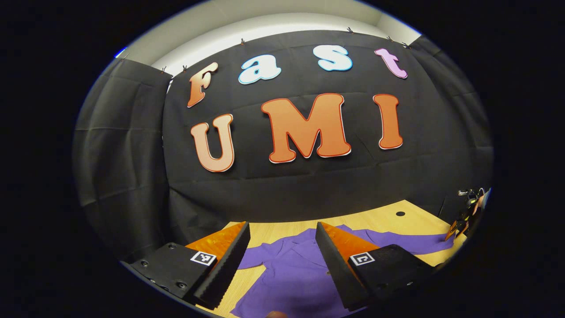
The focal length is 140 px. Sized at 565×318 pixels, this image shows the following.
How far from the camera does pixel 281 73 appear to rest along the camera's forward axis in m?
0.57

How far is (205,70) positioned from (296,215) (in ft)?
3.92

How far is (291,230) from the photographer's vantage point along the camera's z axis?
2.150 ft

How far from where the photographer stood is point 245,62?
59.1 cm

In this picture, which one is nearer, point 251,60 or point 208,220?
point 251,60

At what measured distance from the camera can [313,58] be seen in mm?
520

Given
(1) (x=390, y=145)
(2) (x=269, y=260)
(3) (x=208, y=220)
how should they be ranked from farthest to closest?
(3) (x=208, y=220) → (1) (x=390, y=145) → (2) (x=269, y=260)

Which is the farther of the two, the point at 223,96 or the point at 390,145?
the point at 223,96

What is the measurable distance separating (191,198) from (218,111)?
0.70 metres

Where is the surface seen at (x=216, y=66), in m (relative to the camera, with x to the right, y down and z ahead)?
(-0.426, -0.693, 0.626)

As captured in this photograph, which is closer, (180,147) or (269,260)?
(269,260)

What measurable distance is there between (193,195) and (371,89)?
1.27 meters

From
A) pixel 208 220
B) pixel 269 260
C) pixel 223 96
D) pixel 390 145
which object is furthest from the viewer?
pixel 208 220

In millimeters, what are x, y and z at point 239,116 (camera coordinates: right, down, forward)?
(-220, -261, 653)

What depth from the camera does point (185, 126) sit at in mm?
744

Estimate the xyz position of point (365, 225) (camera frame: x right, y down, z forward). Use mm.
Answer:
(406, 354, 541)

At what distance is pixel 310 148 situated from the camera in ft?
2.02

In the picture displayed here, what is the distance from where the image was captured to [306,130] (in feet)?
1.97

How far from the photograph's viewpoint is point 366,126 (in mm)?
544

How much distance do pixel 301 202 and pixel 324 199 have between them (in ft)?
0.39

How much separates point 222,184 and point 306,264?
635 mm

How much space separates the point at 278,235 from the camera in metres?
0.62

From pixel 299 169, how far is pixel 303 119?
263 millimetres
